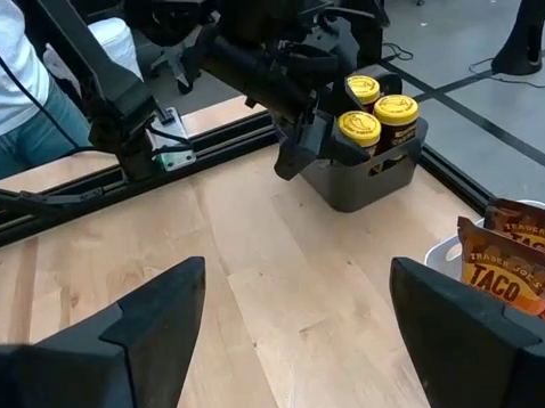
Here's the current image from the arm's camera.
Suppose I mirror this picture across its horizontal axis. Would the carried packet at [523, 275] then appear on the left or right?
Right.
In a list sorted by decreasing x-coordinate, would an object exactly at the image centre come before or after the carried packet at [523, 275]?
After.
